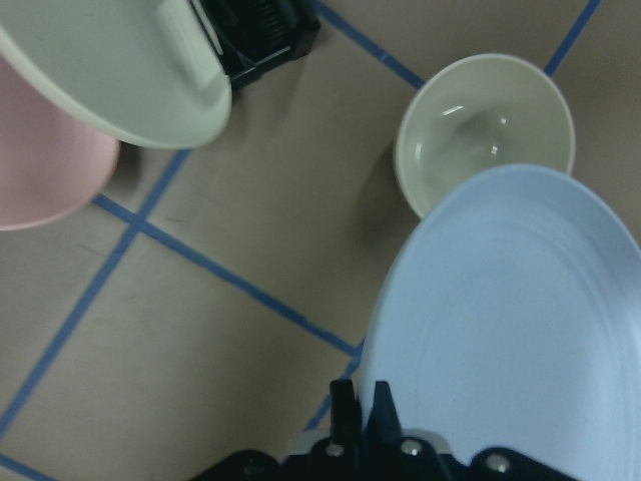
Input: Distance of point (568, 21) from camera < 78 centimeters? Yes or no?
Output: yes
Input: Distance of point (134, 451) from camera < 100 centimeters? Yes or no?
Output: yes
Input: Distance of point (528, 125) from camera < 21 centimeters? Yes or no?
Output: no
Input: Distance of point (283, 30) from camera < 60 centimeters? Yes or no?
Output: yes
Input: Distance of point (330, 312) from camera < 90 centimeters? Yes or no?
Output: yes
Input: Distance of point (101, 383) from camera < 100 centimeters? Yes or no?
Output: yes
